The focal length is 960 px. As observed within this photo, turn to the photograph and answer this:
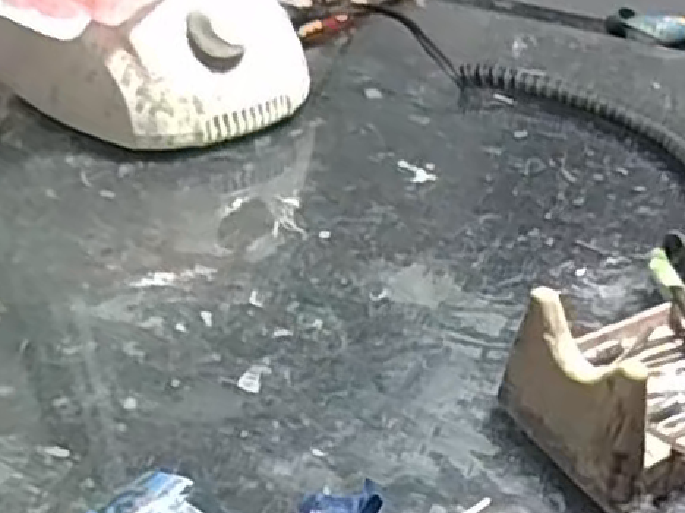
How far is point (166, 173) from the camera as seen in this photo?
0.449m

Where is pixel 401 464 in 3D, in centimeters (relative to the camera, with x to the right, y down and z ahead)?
(1.8, 6.2, 28.3)

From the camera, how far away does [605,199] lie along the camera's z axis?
1.345 feet

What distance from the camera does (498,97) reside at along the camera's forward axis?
19.81 inches

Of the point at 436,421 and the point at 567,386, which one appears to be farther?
the point at 436,421

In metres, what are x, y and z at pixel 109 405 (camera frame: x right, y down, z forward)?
(-0.072, 0.047, 0.316)

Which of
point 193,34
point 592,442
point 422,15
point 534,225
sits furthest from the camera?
point 422,15

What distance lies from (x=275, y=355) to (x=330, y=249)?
68 millimetres

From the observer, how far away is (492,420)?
29.5 centimetres

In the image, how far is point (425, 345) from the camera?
33.0 cm

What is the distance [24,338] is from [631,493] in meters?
0.213

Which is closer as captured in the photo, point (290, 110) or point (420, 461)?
point (420, 461)

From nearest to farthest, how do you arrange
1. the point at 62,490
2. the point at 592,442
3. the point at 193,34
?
the point at 592,442 < the point at 62,490 < the point at 193,34

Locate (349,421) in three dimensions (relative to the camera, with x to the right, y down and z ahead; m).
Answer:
(0.002, 0.052, 0.300)

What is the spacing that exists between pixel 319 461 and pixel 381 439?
0.020 m

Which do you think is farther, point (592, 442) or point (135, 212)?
point (135, 212)

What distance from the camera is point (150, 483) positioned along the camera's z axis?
0.269 m

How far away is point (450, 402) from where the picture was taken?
0.305 metres

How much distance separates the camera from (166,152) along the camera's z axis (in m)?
0.456

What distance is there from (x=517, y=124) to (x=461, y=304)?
0.161 meters

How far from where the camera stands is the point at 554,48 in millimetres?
570

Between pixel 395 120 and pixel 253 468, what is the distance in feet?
0.795

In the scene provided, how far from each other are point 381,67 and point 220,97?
0.423 feet
